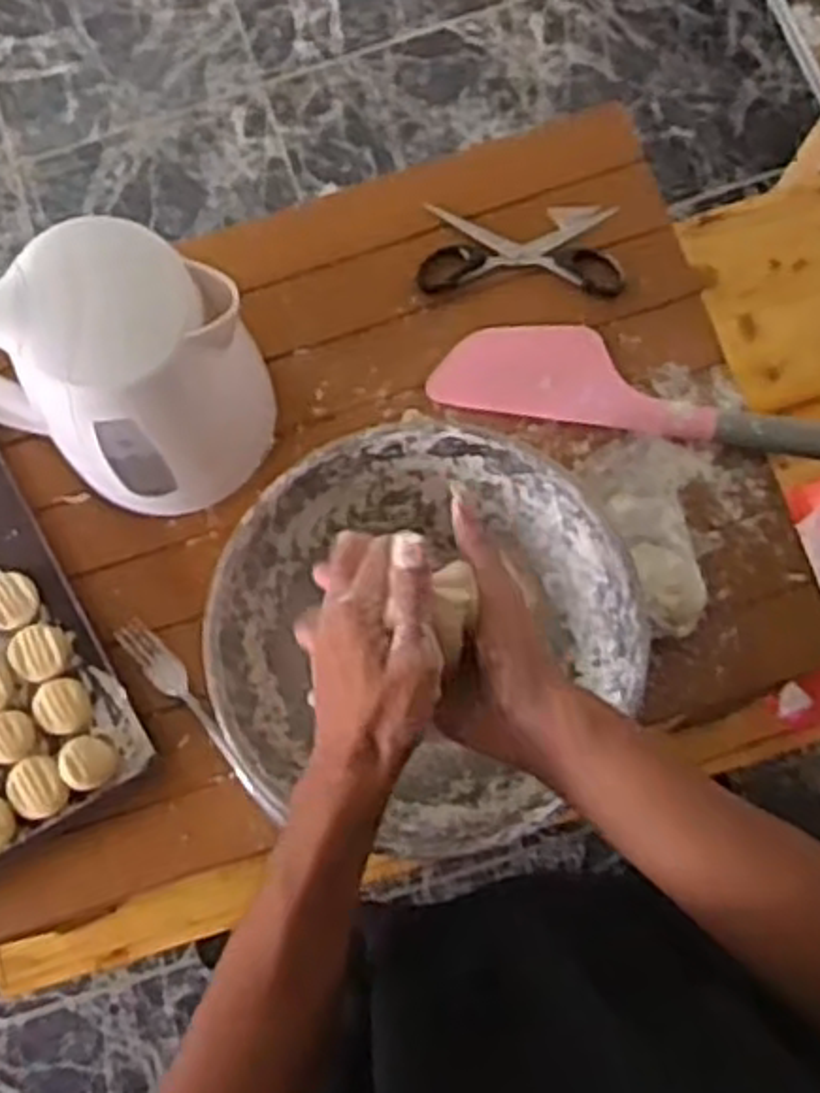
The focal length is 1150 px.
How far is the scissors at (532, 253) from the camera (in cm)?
85.7
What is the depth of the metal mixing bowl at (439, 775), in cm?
75.4
